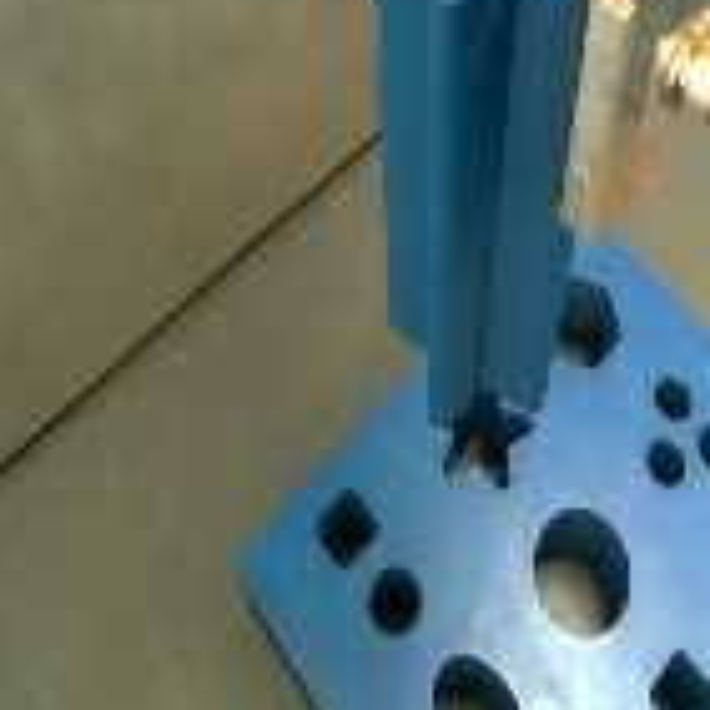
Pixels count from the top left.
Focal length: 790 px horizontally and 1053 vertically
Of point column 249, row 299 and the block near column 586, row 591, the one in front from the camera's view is the block near column 586, row 591.
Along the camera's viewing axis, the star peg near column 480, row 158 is 13.1 centimeters out.
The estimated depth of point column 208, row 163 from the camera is 45.8 centimeters.
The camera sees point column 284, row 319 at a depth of 46.2 centimeters.
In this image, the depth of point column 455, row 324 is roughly 15.7 centimeters.
